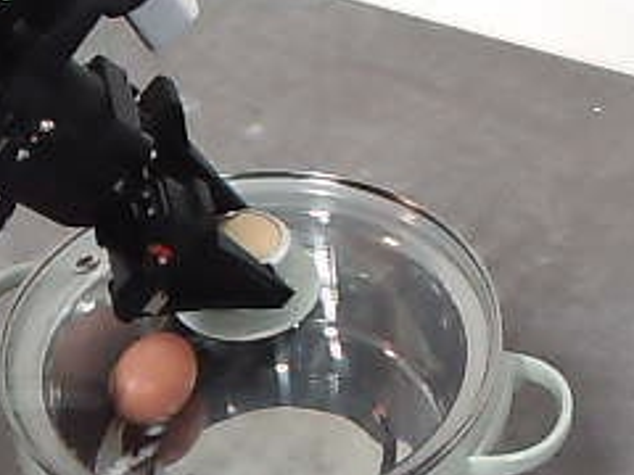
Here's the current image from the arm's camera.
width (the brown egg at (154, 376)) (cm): 4.4
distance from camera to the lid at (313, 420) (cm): 65.9
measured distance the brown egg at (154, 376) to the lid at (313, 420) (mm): 94
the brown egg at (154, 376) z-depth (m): 0.619
